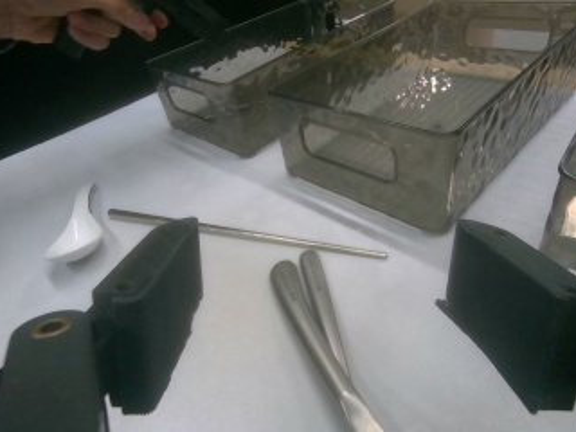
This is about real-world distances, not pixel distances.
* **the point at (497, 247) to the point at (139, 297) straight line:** 7.1 cm
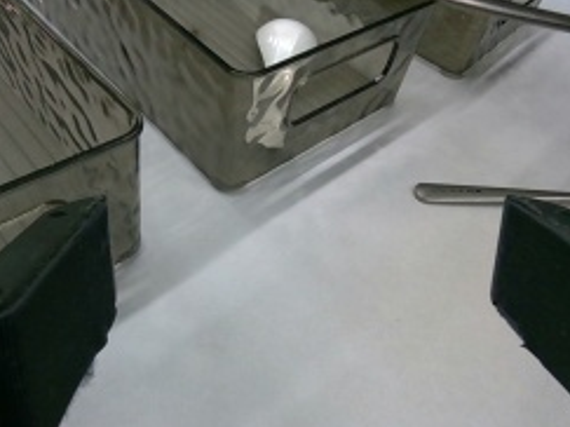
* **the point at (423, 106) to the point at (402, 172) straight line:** 7.0 cm
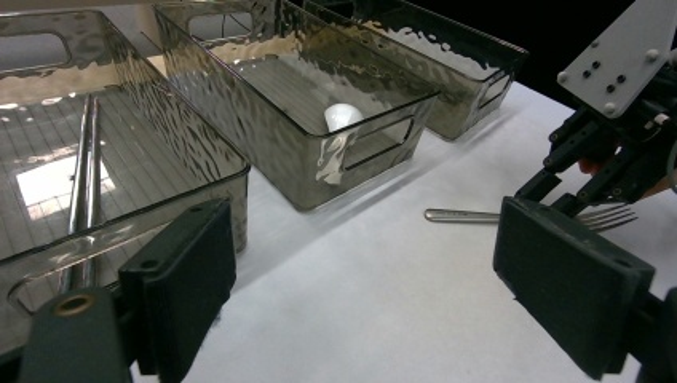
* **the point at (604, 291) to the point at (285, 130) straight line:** 21.2 cm
